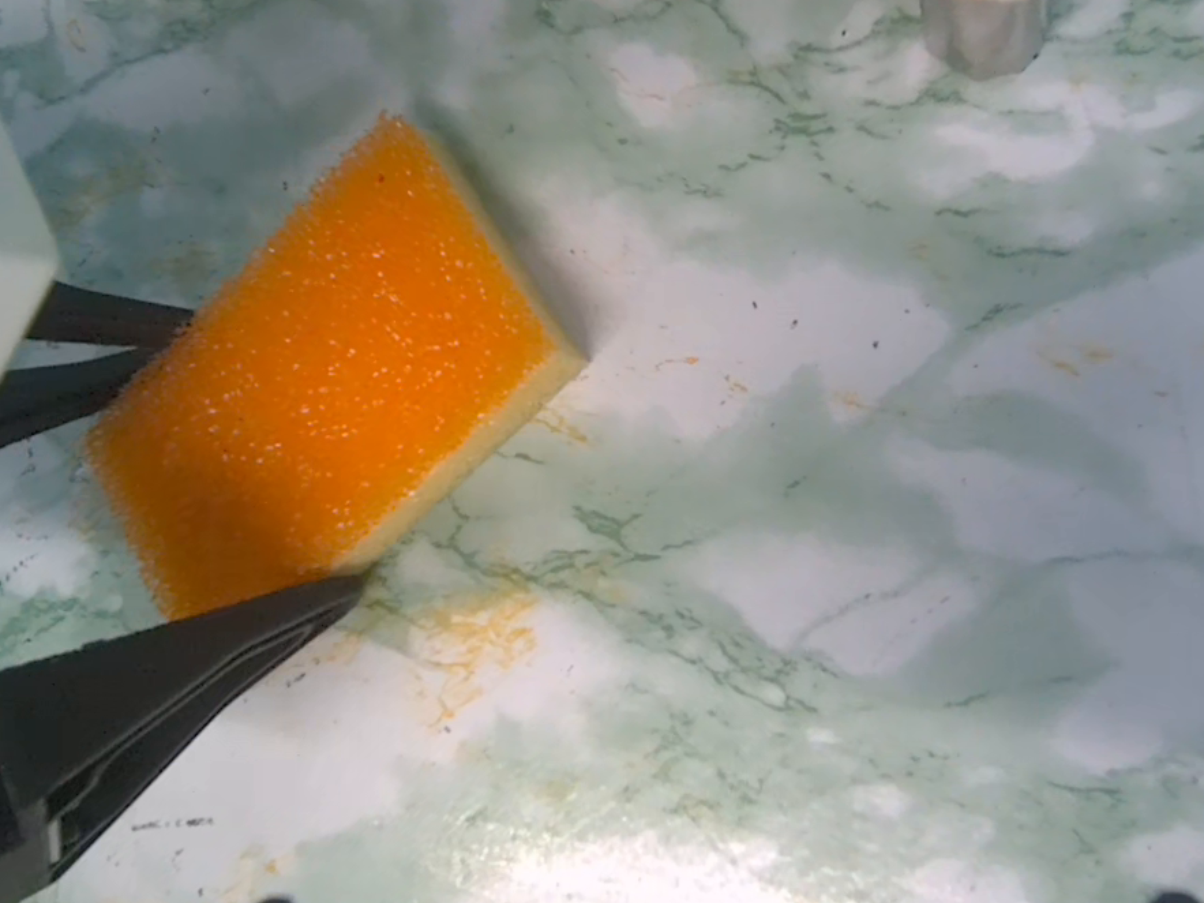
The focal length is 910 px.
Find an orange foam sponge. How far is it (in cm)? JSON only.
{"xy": [378, 352], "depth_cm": 20.3}
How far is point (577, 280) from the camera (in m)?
0.212
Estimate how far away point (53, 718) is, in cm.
15.9
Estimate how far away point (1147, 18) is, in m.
0.177
